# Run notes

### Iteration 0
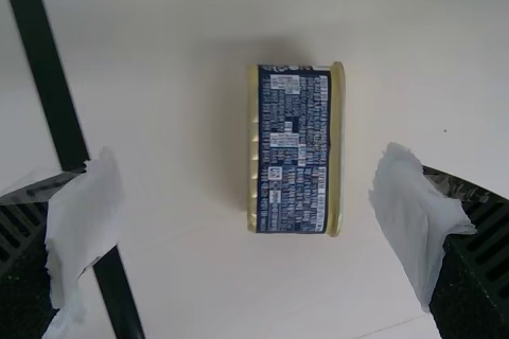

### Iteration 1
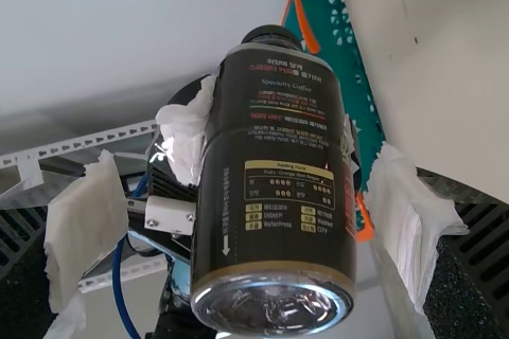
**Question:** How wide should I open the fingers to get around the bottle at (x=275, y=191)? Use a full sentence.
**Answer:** The real width of the bottle at (x=275, y=191) is roughly 0.063m.

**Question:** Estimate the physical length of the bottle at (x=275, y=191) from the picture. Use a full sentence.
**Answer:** The longest side of the bottle at (x=275, y=191) is approximately 0.133m.

